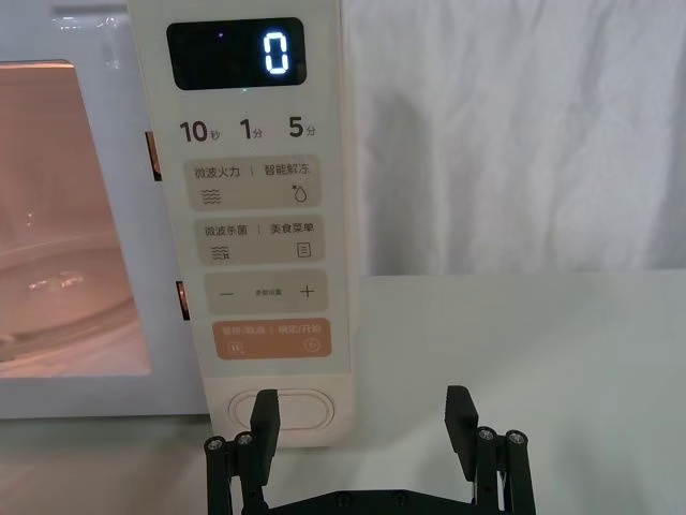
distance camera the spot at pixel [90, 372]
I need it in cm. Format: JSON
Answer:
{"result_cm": 26}
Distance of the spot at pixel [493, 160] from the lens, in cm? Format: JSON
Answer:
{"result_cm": 52}
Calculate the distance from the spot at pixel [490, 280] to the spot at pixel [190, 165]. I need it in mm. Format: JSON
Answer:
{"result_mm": 372}
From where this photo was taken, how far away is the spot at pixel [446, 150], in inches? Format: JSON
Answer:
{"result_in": 20}
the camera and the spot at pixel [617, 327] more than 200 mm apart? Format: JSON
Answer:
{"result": true}
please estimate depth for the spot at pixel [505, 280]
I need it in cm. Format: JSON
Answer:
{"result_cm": 47}
